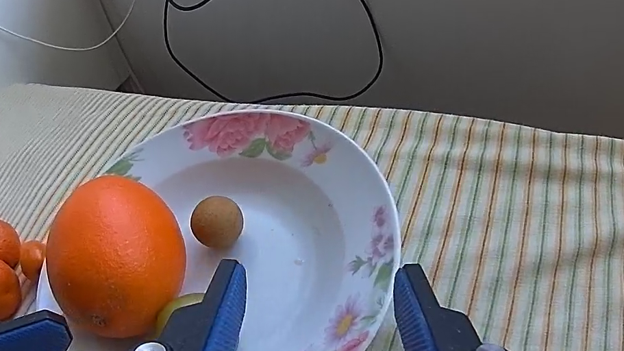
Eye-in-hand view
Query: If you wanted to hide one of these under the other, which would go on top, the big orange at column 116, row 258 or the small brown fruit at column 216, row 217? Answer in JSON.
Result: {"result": "the big orange"}
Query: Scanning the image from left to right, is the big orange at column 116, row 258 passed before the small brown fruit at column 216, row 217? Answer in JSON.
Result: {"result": "yes"}
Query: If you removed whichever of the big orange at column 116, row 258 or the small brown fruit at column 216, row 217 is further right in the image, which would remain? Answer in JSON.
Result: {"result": "the big orange"}
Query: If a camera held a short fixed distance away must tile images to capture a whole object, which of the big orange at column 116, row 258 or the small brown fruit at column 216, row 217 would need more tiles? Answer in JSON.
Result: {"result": "the big orange"}
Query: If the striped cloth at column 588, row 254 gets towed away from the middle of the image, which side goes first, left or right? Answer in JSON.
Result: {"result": "right"}
